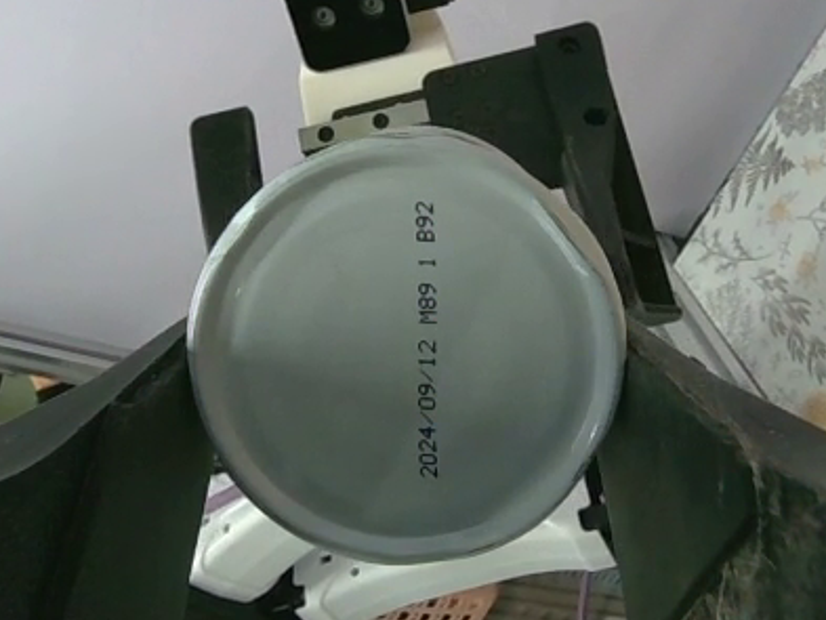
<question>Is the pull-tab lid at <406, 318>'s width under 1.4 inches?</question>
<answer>nope</answer>
